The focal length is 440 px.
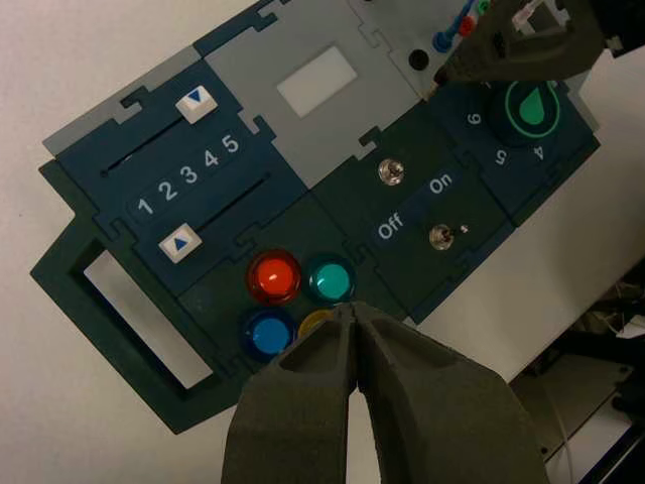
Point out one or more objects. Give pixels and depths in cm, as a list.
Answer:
- buttons (273, 276): 24.5 cm

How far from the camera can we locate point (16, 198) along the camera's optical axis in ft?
0.99

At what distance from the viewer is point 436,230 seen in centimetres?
27.9

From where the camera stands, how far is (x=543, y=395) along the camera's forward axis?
563 mm

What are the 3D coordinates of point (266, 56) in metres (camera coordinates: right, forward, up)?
(-0.033, 0.261, 0.111)

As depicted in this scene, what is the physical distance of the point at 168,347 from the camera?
0.32 meters

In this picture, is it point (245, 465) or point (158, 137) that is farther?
point (158, 137)

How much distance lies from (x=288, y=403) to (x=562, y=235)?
413mm

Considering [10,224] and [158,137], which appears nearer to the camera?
[158,137]

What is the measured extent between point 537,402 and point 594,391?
0.07 meters

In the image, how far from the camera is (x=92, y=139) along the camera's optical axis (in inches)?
9.22

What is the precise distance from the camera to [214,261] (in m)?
0.24

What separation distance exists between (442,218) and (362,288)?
0.07m

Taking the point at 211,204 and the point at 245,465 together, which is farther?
the point at 211,204

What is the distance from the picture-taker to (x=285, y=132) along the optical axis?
0.26 m

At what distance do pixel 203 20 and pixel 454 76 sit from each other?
0.672ft

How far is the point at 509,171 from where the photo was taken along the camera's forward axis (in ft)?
0.97

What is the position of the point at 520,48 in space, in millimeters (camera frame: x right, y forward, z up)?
(101, 220, 98)
